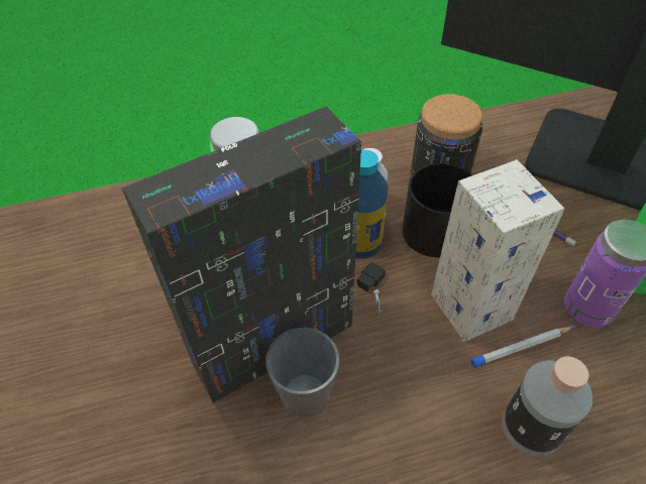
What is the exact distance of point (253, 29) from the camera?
2.27 metres

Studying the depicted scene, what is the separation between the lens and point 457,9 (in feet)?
2.73

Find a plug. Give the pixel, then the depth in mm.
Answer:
(370, 276), 743 mm

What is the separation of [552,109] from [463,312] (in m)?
0.47

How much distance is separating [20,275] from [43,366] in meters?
0.15

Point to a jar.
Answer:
(609,274)

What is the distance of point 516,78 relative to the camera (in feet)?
6.75

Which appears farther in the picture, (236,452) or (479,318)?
(479,318)

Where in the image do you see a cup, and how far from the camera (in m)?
(303,369), 0.666 m

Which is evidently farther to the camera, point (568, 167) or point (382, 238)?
point (568, 167)

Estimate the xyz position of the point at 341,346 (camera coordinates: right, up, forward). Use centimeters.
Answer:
(2.2, -12.6, 70.1)

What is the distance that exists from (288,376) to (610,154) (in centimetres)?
57.0

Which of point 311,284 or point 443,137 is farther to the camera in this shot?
point 443,137

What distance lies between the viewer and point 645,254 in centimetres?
60.7

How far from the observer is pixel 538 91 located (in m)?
2.01

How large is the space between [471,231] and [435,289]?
5.94 inches

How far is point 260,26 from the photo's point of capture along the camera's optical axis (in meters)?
2.28

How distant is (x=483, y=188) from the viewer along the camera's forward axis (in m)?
0.58

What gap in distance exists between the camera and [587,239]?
0.80m

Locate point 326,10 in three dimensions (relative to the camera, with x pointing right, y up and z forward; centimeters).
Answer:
(1.4, 93.4, 235.2)
